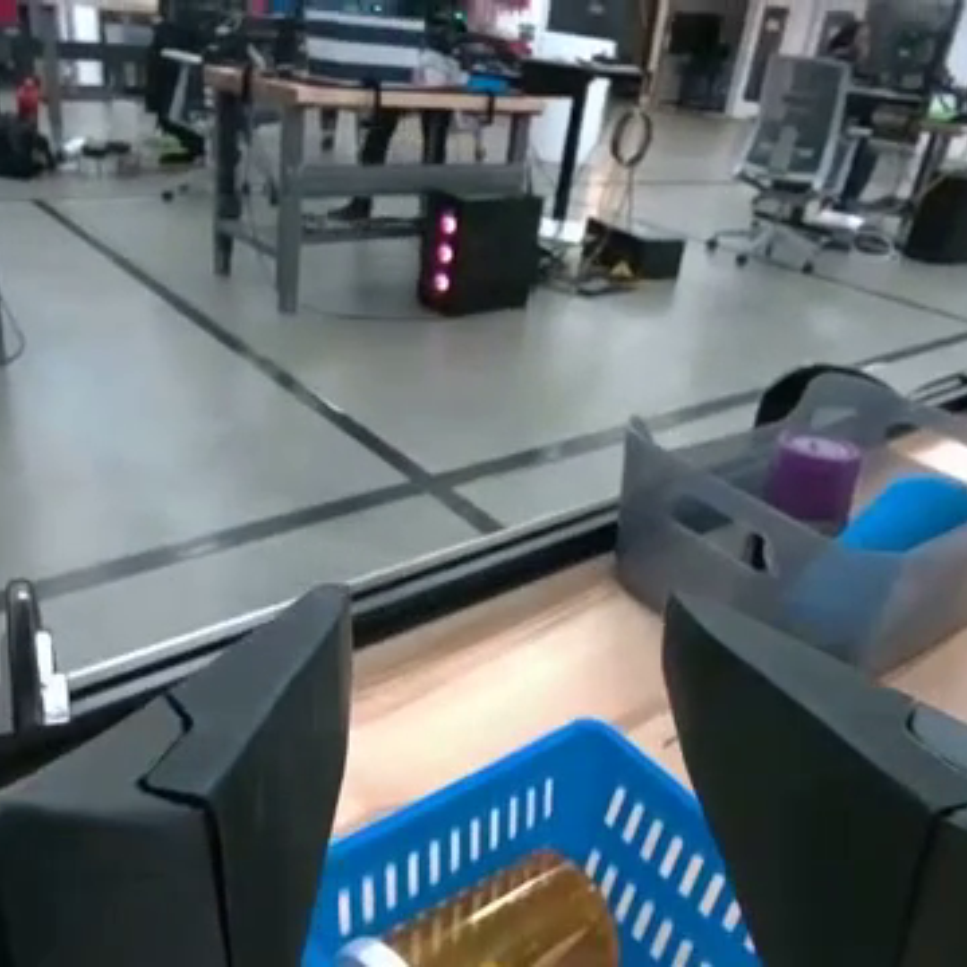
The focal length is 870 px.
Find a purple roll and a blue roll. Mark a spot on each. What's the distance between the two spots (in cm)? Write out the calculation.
Purple roll: pixel (815, 476), depth ≈ 45.9 cm
Blue roll: pixel (911, 511), depth ≈ 37.9 cm
Difference across the image ≈ 1.8 cm
Depth difference = 45.9 - 37.9 = 8.0 cm
Total distance = √(difference across the image² + depth difference²) = √(1.8² + 8.0²) = 8.2 cm
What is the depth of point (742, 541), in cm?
36.8
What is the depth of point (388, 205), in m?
4.083
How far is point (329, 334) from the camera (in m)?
3.362
